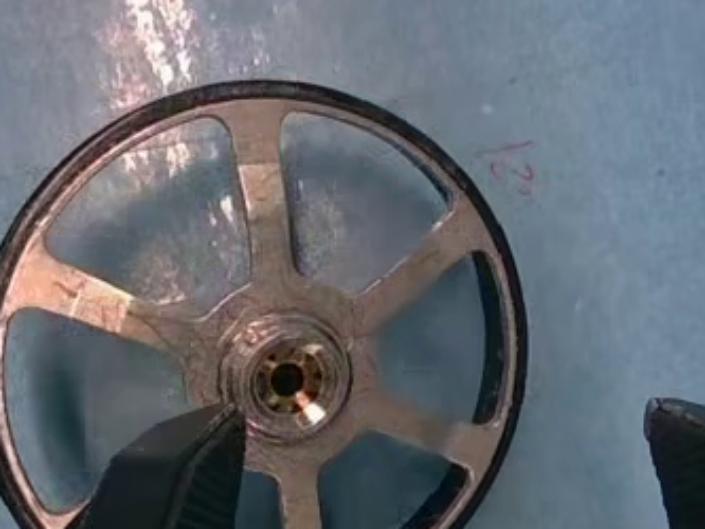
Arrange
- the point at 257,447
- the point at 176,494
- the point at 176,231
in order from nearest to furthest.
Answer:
1. the point at 176,494
2. the point at 257,447
3. the point at 176,231

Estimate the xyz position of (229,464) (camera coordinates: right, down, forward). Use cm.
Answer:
(-1.4, 2.3, 9.3)

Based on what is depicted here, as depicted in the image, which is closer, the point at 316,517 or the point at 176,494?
the point at 176,494

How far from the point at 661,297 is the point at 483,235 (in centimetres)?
4.4

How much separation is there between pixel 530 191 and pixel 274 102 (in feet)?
0.171

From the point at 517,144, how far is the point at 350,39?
0.037 metres

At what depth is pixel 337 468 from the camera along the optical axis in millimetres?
143

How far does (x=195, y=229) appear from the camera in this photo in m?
0.151

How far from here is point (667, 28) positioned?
16.5 centimetres

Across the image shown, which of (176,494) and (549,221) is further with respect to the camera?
(549,221)

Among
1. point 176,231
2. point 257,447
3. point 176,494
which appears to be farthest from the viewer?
point 176,231

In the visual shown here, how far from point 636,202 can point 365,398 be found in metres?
0.069

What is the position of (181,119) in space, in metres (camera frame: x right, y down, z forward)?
(-0.027, -0.023, 0.135)

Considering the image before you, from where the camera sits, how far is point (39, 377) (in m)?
0.148

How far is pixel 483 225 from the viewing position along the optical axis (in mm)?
139

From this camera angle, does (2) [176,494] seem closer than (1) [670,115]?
Yes

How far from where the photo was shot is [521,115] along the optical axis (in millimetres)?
160

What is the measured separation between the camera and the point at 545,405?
0.497 ft

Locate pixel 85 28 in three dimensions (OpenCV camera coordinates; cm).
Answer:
(-4.8, -4.2, 15.4)

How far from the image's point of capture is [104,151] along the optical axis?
0.134 m

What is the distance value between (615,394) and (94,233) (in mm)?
100

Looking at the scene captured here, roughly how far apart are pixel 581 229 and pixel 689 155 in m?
0.027

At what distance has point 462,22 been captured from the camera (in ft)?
0.530
